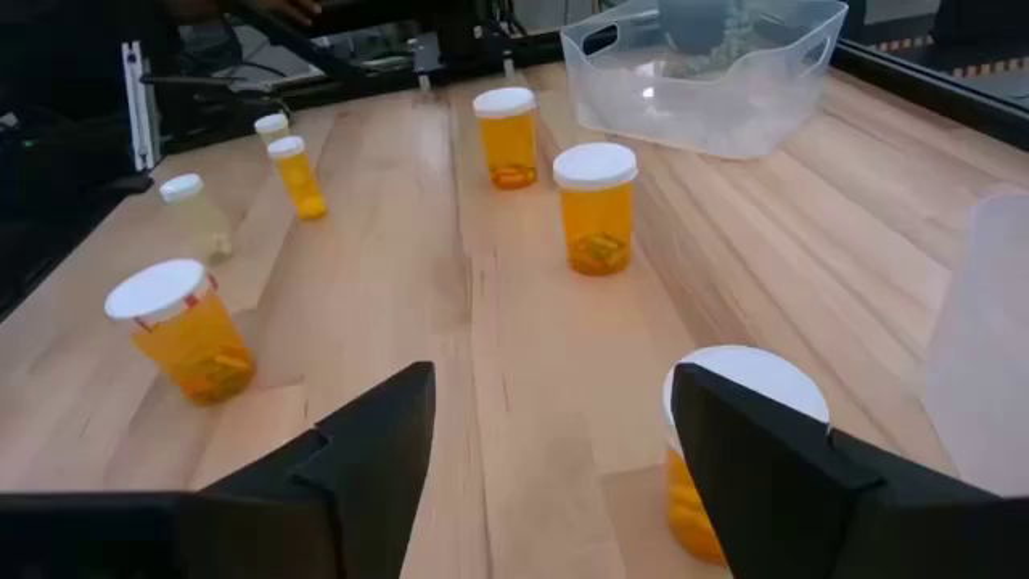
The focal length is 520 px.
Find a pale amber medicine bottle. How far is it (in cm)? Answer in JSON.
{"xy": [505, 105], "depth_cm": 37.3}
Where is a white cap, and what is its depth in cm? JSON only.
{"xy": [595, 166], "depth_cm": 27.9}
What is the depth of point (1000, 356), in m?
0.166
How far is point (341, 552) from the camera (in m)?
0.061
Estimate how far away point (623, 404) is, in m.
0.236
